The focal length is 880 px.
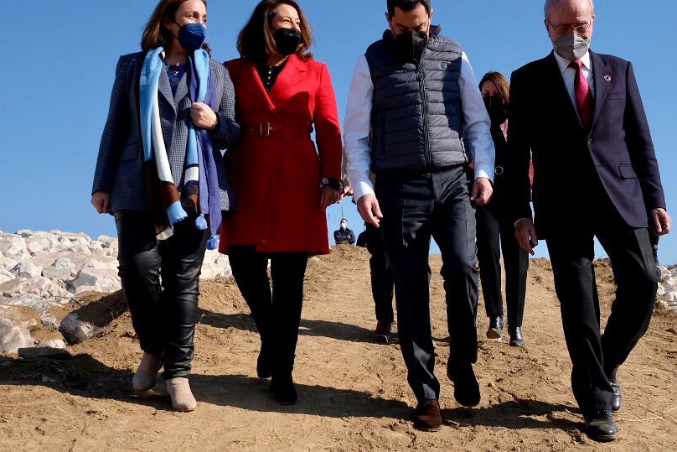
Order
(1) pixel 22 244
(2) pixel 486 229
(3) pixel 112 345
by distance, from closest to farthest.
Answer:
(3) pixel 112 345 → (2) pixel 486 229 → (1) pixel 22 244

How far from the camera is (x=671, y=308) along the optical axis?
9759 millimetres

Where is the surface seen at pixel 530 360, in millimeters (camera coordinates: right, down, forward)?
(1369, 951, 6127)

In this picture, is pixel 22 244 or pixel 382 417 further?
pixel 22 244

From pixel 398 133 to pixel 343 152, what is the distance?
353mm

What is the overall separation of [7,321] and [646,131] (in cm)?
456

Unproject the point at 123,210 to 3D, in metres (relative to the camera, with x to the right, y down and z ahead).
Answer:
(-1.03, -0.07, 4.38)

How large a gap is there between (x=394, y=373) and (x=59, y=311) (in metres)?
3.29

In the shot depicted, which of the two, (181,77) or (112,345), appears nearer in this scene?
(181,77)

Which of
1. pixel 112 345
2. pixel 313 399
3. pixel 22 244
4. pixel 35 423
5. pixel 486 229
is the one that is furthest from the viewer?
pixel 22 244

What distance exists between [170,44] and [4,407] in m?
1.89

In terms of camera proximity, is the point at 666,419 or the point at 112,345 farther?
the point at 112,345

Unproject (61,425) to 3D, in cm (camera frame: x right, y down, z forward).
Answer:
(-120, 87, 397)

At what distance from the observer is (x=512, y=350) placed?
646cm

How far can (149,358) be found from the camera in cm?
454

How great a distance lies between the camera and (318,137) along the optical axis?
183 inches

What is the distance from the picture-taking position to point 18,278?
872 centimetres

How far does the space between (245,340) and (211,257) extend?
13.0 feet

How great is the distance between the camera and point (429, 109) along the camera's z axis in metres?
4.29

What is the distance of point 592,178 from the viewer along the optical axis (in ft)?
13.8

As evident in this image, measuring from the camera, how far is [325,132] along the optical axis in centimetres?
462

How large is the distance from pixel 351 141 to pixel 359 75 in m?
0.34

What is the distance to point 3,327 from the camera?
20.7 ft
